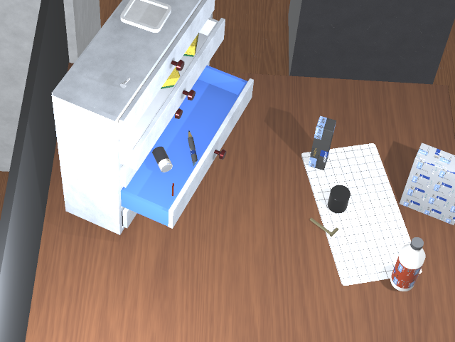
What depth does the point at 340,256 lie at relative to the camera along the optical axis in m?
2.66

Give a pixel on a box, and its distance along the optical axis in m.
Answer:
(322, 142), 2.726 m

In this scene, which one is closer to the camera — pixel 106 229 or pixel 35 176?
pixel 35 176

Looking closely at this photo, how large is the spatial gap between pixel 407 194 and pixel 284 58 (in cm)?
167.8

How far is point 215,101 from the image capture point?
2.80 metres

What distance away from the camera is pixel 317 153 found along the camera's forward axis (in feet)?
9.08

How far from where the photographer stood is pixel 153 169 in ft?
8.71

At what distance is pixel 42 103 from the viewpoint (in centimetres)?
252.6

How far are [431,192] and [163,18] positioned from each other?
0.83 metres

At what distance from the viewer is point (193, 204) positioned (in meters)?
2.73

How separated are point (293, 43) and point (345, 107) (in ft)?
3.89

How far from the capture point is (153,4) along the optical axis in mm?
2491

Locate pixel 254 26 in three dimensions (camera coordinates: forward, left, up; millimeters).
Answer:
(4393, -117, 618)

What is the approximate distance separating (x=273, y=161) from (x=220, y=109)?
0.21 meters

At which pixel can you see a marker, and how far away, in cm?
(192, 148), 268.4 cm

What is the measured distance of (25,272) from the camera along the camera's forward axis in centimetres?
240.9

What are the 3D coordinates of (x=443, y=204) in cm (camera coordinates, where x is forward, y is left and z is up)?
(268.9, -56.4, -8.6)

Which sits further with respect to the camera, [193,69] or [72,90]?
[193,69]

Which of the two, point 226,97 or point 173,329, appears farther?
point 226,97
